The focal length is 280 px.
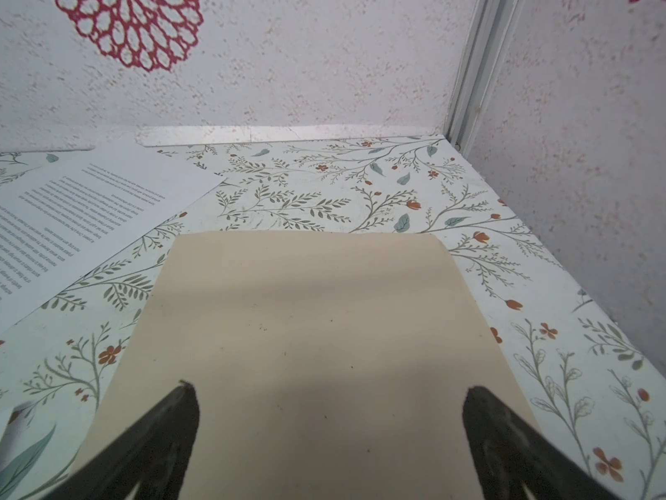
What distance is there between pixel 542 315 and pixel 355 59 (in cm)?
37.7

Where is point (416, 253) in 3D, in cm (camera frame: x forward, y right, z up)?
(25.2, 7.5, -0.3)

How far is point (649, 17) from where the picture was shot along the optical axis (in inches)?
8.62

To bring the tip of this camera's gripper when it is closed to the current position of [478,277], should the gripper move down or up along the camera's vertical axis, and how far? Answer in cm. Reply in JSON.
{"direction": "up", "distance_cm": 2.7}

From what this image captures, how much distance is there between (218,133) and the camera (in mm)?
425

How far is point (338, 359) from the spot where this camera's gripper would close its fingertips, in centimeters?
9.1

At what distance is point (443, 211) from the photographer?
0.983 feet

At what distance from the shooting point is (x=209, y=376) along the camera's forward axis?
0.576ft

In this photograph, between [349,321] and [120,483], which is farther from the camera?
[349,321]

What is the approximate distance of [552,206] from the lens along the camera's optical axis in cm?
31.7

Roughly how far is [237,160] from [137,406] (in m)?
0.285

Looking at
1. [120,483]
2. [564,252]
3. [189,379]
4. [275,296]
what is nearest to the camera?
[120,483]

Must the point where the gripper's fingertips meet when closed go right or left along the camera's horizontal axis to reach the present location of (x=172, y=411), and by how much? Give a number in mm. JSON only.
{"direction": "left", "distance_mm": 45}

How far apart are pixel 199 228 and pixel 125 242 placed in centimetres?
6.5

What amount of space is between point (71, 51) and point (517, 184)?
601mm

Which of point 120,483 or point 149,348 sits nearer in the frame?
point 120,483

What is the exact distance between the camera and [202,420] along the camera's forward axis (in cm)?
16.0

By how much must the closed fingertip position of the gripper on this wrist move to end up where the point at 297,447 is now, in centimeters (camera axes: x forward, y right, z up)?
(5.7, -1.8, -5.1)

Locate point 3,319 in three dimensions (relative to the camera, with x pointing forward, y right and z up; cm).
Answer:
(20.3, -23.9, -4.7)

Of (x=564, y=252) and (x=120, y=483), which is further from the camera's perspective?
(x=564, y=252)

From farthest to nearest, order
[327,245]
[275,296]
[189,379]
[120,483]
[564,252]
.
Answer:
[564,252]
[327,245]
[275,296]
[189,379]
[120,483]

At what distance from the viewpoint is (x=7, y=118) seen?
0.391 m

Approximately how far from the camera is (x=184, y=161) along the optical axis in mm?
361

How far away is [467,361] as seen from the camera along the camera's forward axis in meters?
0.189

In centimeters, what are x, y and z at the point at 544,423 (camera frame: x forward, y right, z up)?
(16.6, 12.3, -9.4)

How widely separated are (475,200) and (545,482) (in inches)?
11.64

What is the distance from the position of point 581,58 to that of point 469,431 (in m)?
0.355
